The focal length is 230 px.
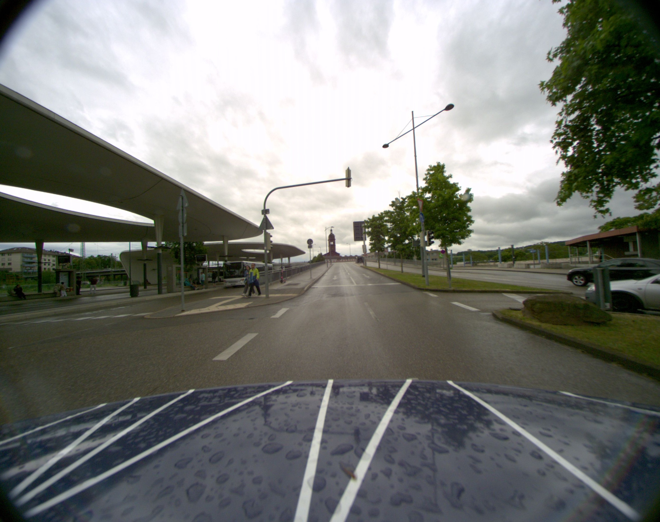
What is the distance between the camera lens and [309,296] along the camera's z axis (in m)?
11.8

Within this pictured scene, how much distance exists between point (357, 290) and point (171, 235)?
26.9 metres

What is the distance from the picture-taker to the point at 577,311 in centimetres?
470

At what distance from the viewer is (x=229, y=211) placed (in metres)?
21.9

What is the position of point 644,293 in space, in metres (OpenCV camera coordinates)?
(7.95, 0.75, 5.88)

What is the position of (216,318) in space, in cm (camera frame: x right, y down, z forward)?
(-375, 179, 756)

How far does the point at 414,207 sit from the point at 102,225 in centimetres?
2964

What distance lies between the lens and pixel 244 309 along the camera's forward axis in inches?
351

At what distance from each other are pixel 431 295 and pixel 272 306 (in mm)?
7134

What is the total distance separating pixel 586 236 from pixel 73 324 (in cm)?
3937

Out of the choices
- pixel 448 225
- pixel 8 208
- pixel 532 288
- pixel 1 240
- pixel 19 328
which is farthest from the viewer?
pixel 1 240

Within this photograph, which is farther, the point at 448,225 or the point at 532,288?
the point at 448,225

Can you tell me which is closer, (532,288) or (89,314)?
(89,314)

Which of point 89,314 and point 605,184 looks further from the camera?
point 89,314

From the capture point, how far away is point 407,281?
15.9 metres

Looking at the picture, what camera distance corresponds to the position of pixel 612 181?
16.3ft

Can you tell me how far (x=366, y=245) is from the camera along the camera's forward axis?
143 ft

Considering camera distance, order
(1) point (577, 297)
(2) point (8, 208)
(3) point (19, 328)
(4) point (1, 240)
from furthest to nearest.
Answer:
(4) point (1, 240), (2) point (8, 208), (1) point (577, 297), (3) point (19, 328)

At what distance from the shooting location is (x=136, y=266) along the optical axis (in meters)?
52.6

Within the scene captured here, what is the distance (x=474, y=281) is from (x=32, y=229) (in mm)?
39211

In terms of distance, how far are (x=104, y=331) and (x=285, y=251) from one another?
168 ft

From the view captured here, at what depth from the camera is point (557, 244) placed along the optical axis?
73247 millimetres

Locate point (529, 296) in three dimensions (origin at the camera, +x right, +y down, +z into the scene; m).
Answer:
(8.95, 1.50, 10.46)
